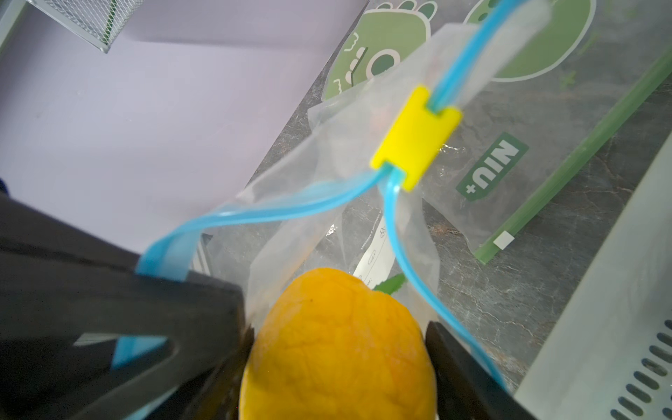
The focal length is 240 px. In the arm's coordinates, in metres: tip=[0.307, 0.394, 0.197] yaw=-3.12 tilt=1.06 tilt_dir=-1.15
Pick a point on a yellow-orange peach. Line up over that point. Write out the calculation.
Yellow-orange peach: pixel (334, 367)
Going straight down, the gripper lands at: (339, 338)
Offset right in the picture ≈ 0.015 m, ignoring height (the point only appears left of the landing spot because of the viewpoint)
Offset up in the picture ≈ -0.006 m
Picture right, in the arm's axes = (cos(yaw), sin(yaw)) = (cos(-3.12), sin(-3.12)) = (-1.000, -0.022)
Picture up, in the arm's axes = (-sin(yaw), cos(yaw)) = (0.022, -1.000)
Move = offset right × picture right + offset up × picture up = 0.015 × (-1.000, -0.022) + (-0.006) × (0.022, -1.000) = (-0.015, 0.006) m
New position = tip + move = (0.307, 0.394) + (-0.015, 0.006) = (0.292, 0.400) m
Length of the move = √((-0.015)² + 0.006²) = 0.016 m
Lined up before moving (within 0.02 m)? 0.016 < 0.02, so yes
